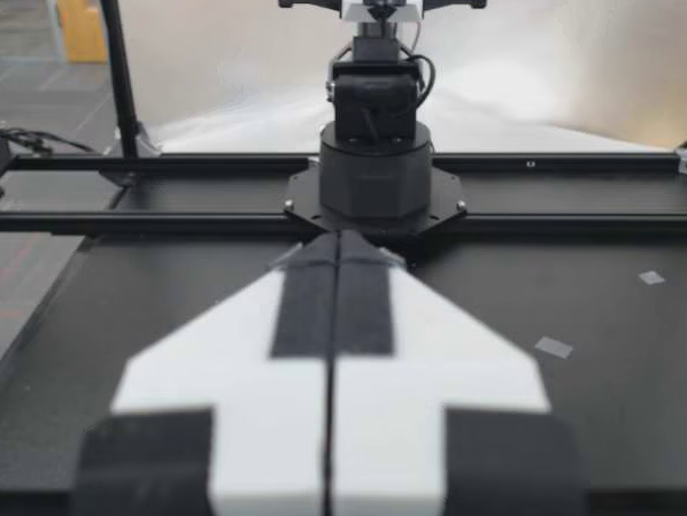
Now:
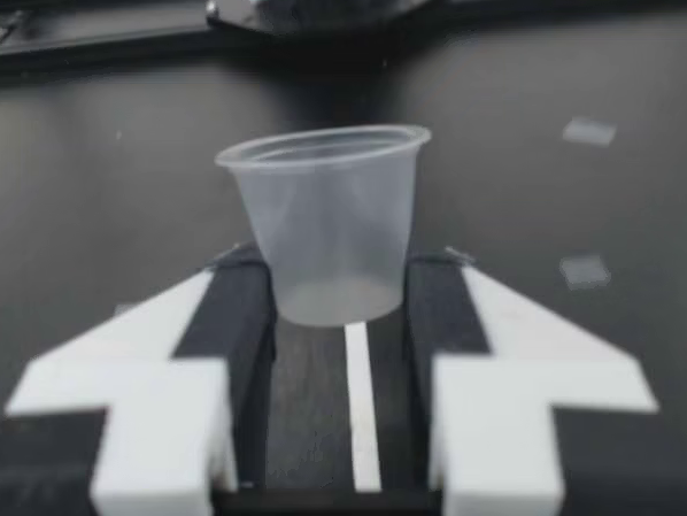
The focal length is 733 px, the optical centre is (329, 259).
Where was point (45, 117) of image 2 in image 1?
[161, 278]
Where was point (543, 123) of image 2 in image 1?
[521, 333]
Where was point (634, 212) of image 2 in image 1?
[572, 413]
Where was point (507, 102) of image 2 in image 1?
[498, 312]
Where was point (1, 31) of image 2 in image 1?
[118, 189]
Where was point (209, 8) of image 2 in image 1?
[287, 203]
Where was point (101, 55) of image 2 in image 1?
[200, 227]
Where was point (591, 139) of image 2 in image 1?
[552, 351]
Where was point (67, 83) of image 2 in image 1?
[175, 248]
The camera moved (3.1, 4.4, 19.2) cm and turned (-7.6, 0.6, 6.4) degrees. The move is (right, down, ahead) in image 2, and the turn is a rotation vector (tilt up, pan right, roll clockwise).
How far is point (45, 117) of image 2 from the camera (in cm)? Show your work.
Match in image 1: (161, 278)
Lens distortion: small
With the camera's turn undone = (161, 278) rotated by (7.6, -0.6, -6.4) degrees = (150, 200)
Disparity in x = 150 - 45 = 105 px
Pixels from centre = 150 - 329 = -179 px
Depth = (focal length * move right - pixels from centre * move ahead) / disparity = (733 * 3.1 - (-179) * 19.2) / 105 = (2272.3 - (-3436.8)) / 105 = 5709.1 / 105 = 54.4 cm
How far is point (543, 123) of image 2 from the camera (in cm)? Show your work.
Match in image 1: (521, 333)
Lens distortion: small
With the camera's turn undone = (521, 333) rotated by (7.6, -0.6, -6.4) degrees = (514, 214)
Disparity in y = 214 - 123 = 91 px
Pixels from centre = 214 - 259 = -45 px
Depth = (focal length * move down - pixels from centre * move ahead) / disparity = (733 * 4.4 - (-45) * 19.2) / 91 = (3225.2 - (-864)) / 91 = 4089.2 / 91 = 44.9 cm
